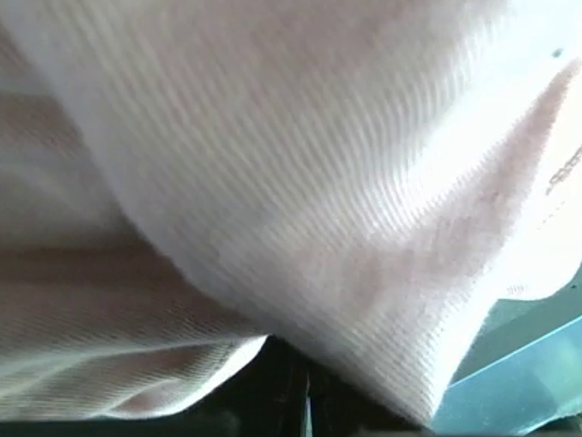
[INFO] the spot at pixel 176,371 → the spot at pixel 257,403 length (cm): 3.9
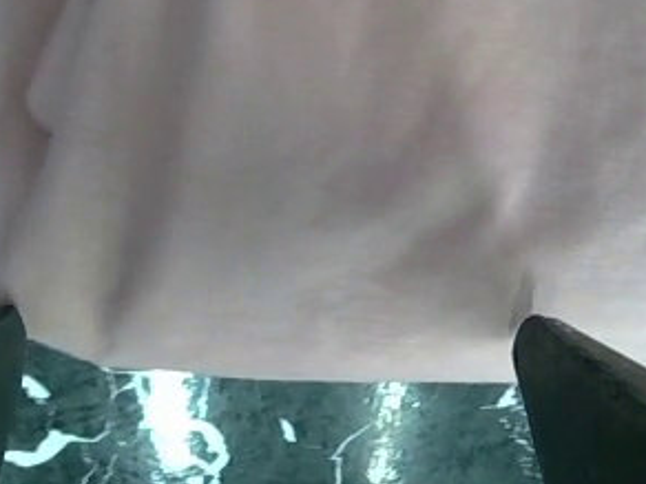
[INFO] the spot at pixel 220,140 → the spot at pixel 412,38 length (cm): 3.3
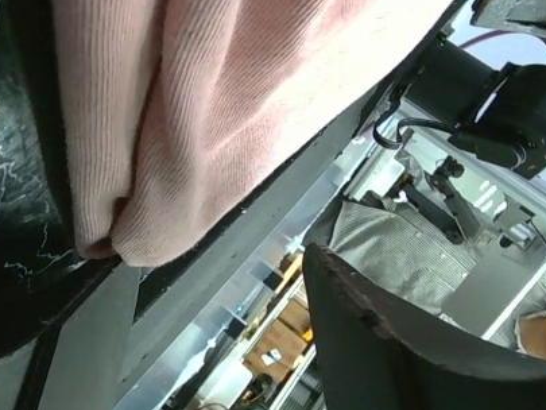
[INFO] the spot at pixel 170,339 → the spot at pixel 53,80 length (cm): 28.8
